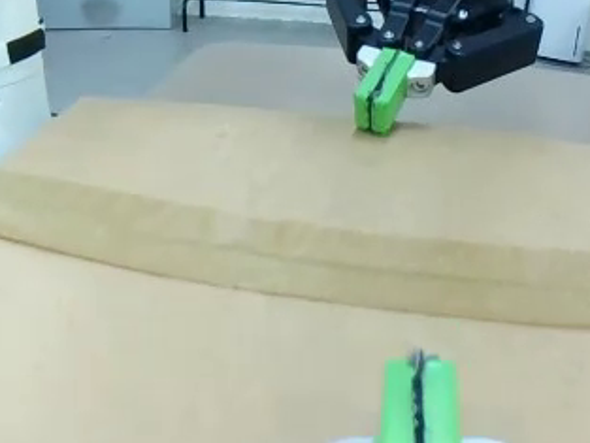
Quick check: how far is the spot at pixel (396, 70) from the spot at pixel (475, 327) (inches)? Leave out the unit.
Answer:
6.8
Quick one: the spot at pixel (172, 168) or the spot at pixel (396, 70), which is farther out from the camera?
Answer:
spot at pixel (396, 70)
Is it the case that the spot at pixel (475, 327) lies farther from the camera than the spot at pixel (230, 110)? (yes/no)
Answer:
no
How distant is the spot at pixel (230, 110) from the spot at pixel (172, 168) (inches)? Leave out the unit.
Answer:
4.2
Camera-to-spot at pixel (327, 419) range (inches)? Leave out the unit.
Answer:
5.7
Could you estimate how far the spot at pixel (485, 164) is from the camera (inches)? Leave out the unit.
Answer:
11.6
